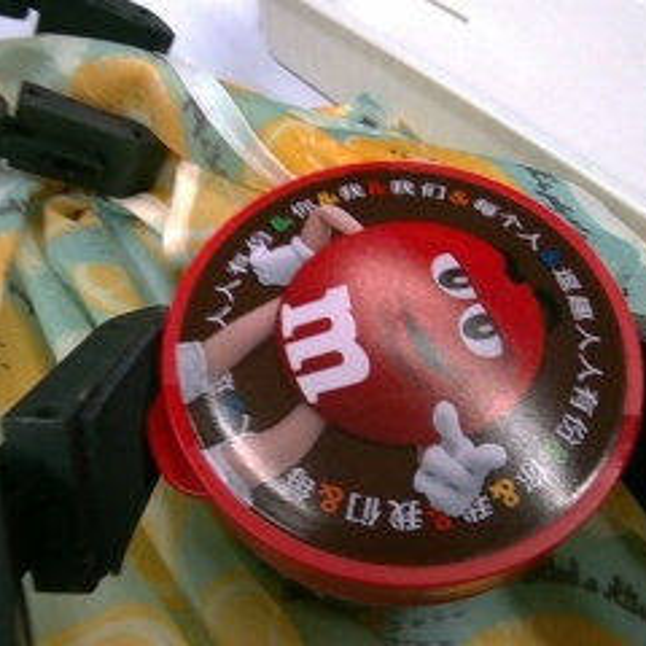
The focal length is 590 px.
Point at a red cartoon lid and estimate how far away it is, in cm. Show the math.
Pixel: (397, 415)
Opposite edges: (222, 231), (576, 525)
Size in pixels = √((576 − 222)² + (525 − 231)²) = 460 px
Real size ≈ 6.4 cm
Distance = focal length × real size / size in pixels = 590 × 6.4 / 460 = 8.2 cm
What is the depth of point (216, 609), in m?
0.091
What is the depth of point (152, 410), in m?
0.084
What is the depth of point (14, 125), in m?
0.145
